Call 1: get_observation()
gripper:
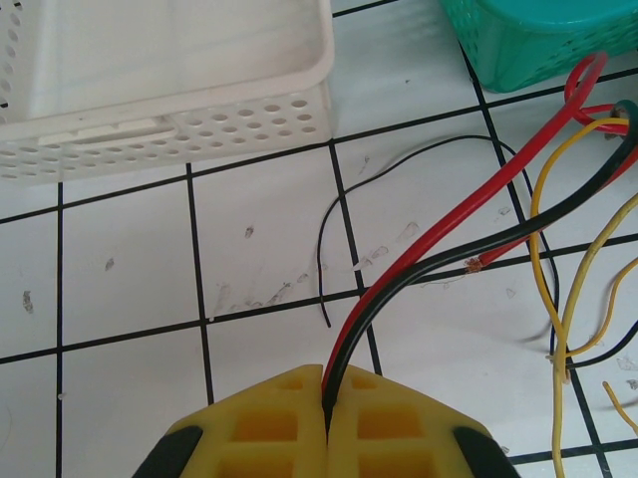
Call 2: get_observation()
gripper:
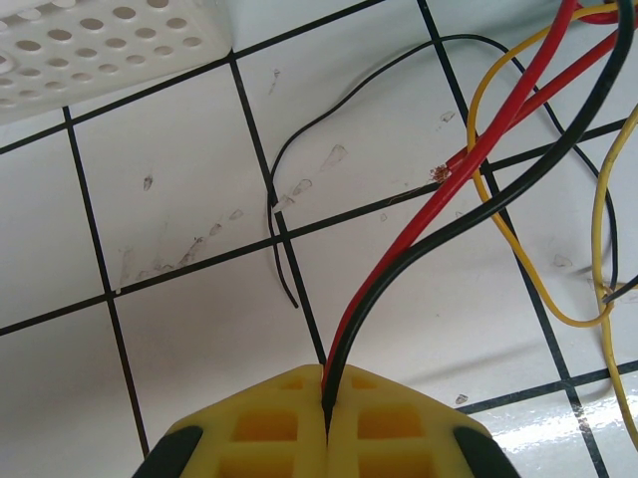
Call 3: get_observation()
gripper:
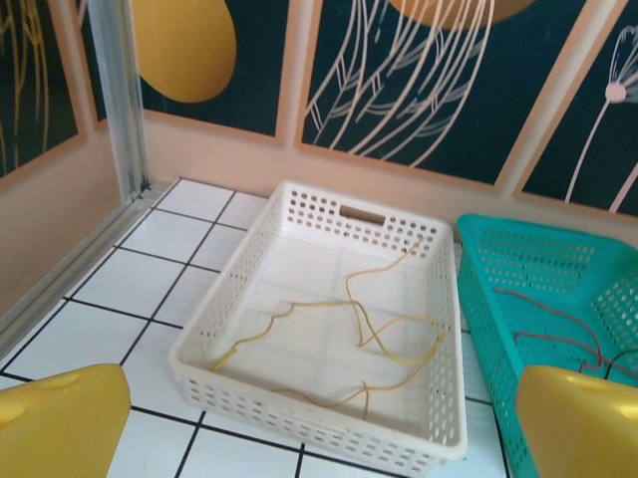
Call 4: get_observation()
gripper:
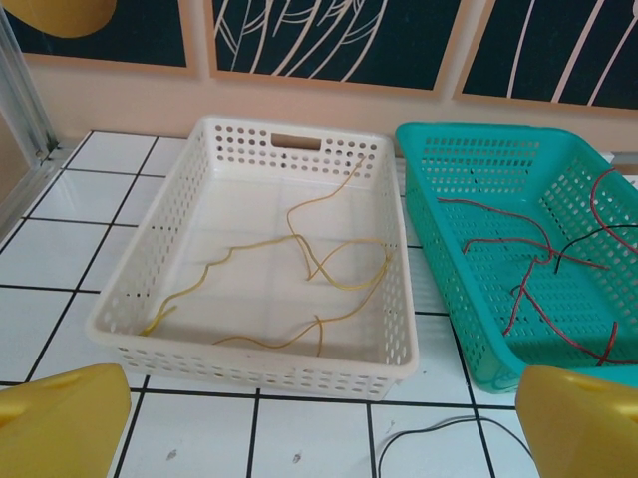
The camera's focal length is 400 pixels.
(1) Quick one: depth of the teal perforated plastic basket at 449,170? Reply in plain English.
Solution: Roughly 541 millimeters from the viewpoint.
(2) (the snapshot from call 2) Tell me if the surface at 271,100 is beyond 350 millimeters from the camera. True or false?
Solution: False
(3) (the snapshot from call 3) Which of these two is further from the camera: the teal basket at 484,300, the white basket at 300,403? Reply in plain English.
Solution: My answer is the teal basket.
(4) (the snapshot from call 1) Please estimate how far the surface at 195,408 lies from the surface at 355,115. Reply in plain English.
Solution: Somewhere around 209 millimeters.
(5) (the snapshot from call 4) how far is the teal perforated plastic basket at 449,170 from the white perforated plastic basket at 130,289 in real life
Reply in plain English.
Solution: 421 millimeters
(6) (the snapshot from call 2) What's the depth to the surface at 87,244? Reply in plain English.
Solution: I'd estimate 211 millimeters.
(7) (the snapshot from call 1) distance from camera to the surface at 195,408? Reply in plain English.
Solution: Around 232 millimeters.
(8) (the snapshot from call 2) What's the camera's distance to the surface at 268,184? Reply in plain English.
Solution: Looks like 197 millimeters.
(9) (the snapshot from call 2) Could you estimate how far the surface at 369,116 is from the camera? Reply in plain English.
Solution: The camera is 192 millimeters from the surface at 369,116.
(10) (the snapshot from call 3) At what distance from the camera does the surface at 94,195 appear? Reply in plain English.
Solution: It's about 596 millimeters away.
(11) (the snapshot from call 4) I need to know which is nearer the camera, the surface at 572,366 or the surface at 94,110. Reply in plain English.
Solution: The surface at 572,366 is closer to the camera.
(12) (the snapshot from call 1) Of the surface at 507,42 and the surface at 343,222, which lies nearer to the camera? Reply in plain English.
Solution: The surface at 507,42 is closer to the camera.
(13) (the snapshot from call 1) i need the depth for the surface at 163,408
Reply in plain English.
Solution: 234 millimeters from the camera.
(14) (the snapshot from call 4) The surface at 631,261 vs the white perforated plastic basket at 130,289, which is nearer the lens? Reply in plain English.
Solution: The white perforated plastic basket at 130,289 is closest.
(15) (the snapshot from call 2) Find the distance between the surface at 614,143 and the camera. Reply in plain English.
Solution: It's roughly 171 millimeters from the lens.
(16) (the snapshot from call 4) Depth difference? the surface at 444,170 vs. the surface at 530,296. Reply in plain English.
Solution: Something like 85 millimeters.
